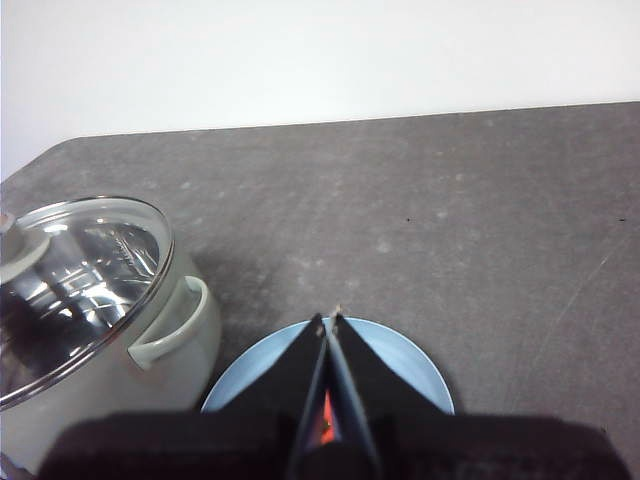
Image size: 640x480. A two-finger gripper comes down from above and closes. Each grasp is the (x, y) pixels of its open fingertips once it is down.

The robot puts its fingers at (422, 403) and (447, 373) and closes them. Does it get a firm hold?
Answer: Yes

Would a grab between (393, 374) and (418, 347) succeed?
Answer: Yes

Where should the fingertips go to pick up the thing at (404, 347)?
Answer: [[407, 408], [454, 361]]

